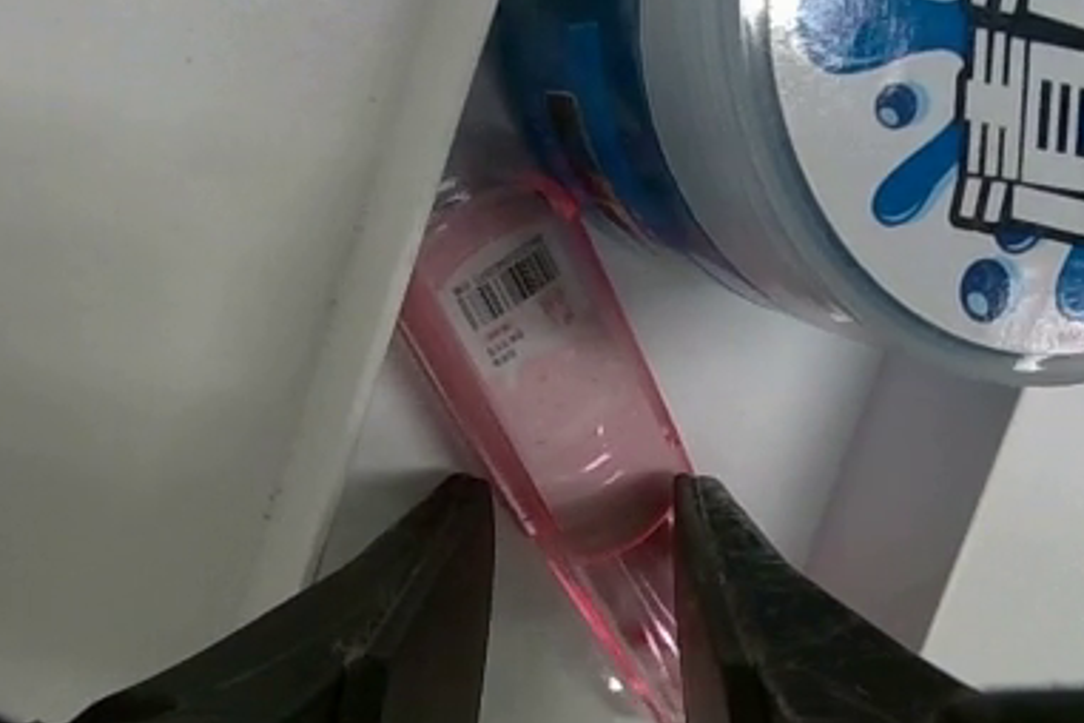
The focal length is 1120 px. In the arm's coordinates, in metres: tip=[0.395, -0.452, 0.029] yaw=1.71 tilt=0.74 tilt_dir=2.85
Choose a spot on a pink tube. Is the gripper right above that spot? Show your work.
Pink tube: at (550, 422)
Going straight down, the gripper lands at: (578, 495)
Offset right in the image ≈ -0.004 m
Offset up in the image ≈ 0.012 m
Image right, in the arm's axes = (cos(yaw), sin(yaw)) = (cos(1.71), sin(1.71)) = (-0.139, 0.990)
Image up, in the arm's axes = (-sin(yaw), cos(yaw)) = (-0.990, -0.139)
Move = offset right × image right + offset up × image up = -0.004 × (-0.139, 0.990) + 0.012 × (-0.990, -0.139) = (-0.011, -0.006) m
Goal = tip + move = (0.395, -0.452) + (-0.011, -0.006) = (0.384, -0.458) m
Distance to move = √((-0.011)² + (-0.006)²) = 0.013 m
Lined up (within 0.02 m)? 0.013 < 0.02, so yes
